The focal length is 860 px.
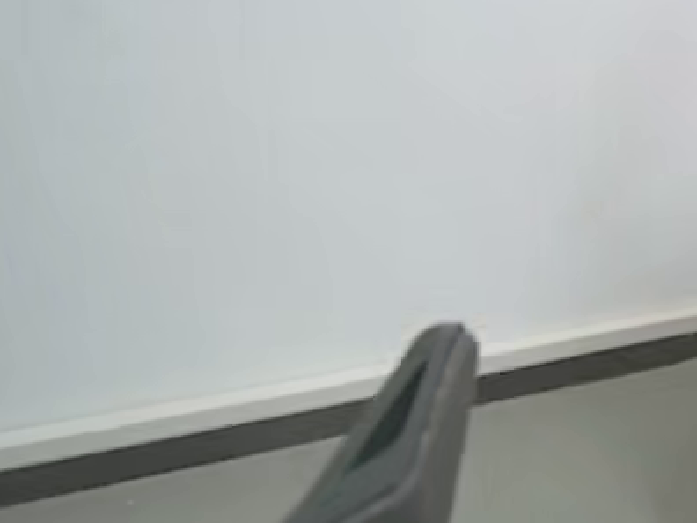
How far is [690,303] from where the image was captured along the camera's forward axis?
2.697ft

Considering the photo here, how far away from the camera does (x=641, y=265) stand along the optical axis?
0.771 m

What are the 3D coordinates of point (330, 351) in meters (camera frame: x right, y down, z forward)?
(-0.013, 0.074, 0.739)

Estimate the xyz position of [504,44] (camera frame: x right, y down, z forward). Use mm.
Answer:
(109, -157, 617)

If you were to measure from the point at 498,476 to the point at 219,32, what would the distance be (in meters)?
0.422

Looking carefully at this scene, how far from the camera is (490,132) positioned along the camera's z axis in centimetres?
65.5

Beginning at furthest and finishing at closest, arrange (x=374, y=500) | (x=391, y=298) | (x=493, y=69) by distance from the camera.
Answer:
(x=391, y=298), (x=493, y=69), (x=374, y=500)

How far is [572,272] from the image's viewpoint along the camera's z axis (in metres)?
0.757

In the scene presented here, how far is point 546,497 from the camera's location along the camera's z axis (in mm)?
724

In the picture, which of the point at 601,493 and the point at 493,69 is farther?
the point at 601,493

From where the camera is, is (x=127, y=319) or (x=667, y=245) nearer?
(x=127, y=319)

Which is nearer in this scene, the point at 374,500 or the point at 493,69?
the point at 374,500

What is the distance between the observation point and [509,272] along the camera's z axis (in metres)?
0.737

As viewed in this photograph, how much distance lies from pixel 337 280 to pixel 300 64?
0.179m

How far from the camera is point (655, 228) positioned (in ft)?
2.461

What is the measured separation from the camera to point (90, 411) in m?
0.713

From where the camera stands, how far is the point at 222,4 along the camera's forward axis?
565 millimetres

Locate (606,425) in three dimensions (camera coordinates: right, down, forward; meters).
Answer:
(0.240, 0.158, 0.793)

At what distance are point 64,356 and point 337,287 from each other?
0.625 ft

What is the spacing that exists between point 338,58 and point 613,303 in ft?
1.190

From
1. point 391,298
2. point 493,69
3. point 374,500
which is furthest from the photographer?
point 391,298

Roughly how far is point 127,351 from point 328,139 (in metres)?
0.214

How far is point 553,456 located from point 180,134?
0.412 meters
